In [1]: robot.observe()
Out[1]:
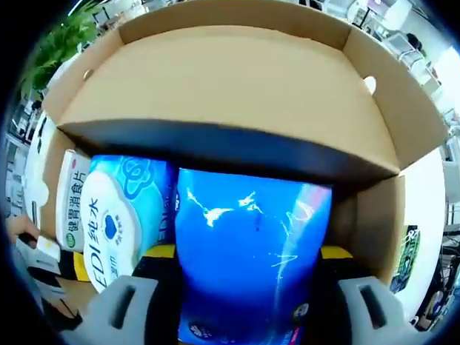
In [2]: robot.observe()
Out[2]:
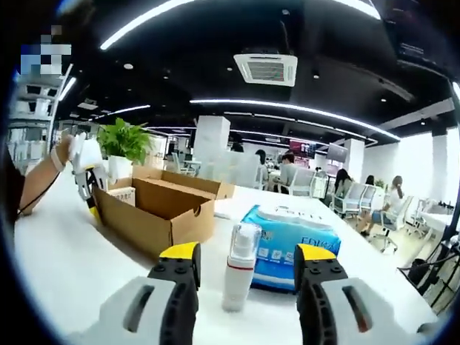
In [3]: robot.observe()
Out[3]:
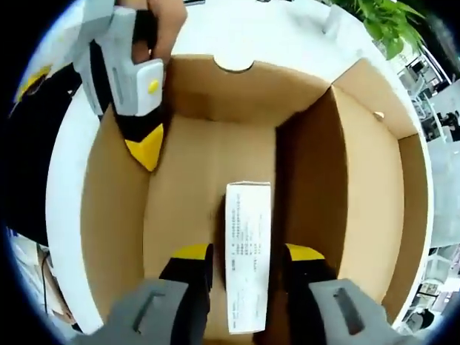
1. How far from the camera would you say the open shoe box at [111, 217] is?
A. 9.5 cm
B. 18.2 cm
A.
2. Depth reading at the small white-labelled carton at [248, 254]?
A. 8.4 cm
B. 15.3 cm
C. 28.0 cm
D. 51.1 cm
A.
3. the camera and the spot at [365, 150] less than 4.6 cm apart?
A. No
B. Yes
A.
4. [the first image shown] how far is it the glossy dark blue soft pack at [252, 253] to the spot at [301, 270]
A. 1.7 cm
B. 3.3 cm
B.
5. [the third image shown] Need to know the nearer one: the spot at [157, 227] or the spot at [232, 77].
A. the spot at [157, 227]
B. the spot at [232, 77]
B.
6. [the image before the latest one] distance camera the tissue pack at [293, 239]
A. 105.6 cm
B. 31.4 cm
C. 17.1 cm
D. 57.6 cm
C.
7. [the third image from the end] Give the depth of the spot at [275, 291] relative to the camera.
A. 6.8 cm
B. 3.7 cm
A.
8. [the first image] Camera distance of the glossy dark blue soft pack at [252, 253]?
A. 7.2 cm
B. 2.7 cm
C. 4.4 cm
A.
